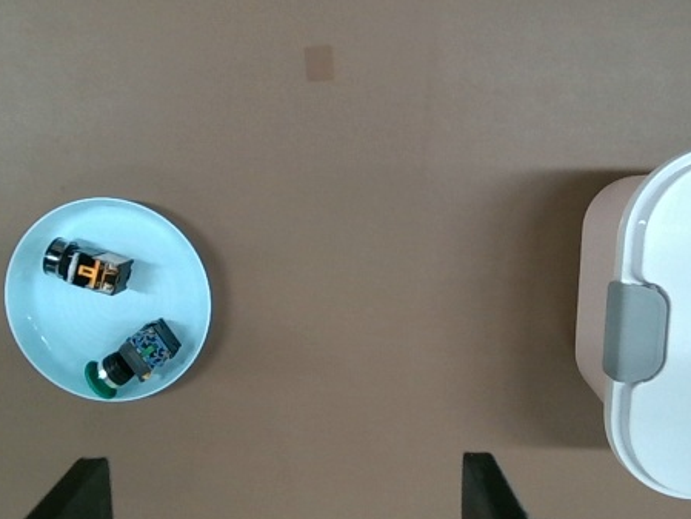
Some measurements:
what depth is pixel <76, 438> at
Use cm. Return JSON.
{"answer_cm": 56.5}
Estimate the camera's range to pixel <464, 51>. Use cm. Return JSON.
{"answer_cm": 50.3}
Not the pixel distance, the real one: how far is pixel <143, 45> from pixel <573, 298> in cm? Return JSON.
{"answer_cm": 43.8}
What is the depth value of pixel <143, 45> in cm? Return JSON.
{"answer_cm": 50.3}
